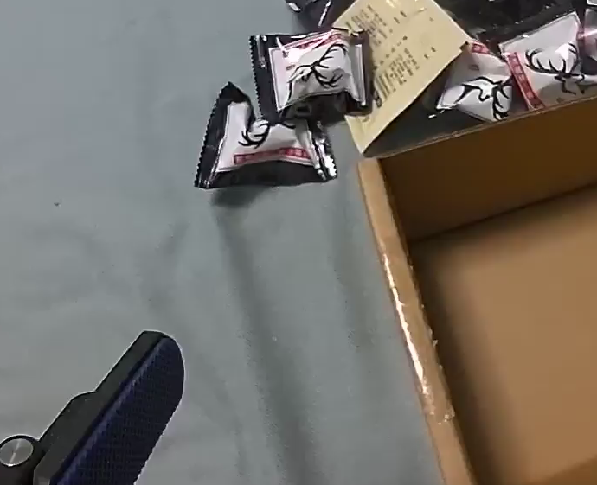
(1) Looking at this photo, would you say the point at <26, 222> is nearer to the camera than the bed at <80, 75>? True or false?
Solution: True
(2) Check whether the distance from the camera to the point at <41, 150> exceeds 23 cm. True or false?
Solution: True
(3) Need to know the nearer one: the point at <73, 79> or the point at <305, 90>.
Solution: point at <305, 90>
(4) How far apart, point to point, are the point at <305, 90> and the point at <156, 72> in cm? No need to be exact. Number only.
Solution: 14
